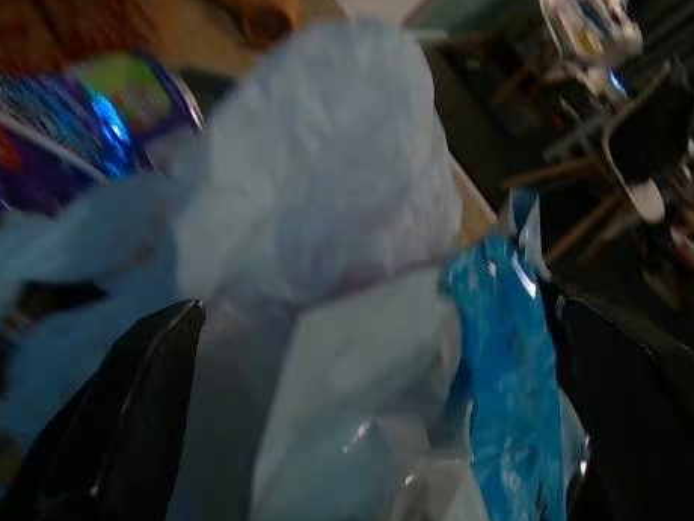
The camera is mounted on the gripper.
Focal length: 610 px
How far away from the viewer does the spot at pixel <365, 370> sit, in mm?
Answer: 102 mm.
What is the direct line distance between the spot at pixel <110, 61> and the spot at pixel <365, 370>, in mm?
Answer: 184 mm.
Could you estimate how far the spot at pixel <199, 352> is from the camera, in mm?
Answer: 111 mm.
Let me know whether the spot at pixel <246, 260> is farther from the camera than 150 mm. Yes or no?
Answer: No.
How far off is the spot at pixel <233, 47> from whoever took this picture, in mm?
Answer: 434 mm.
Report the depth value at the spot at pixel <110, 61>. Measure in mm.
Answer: 227 mm.
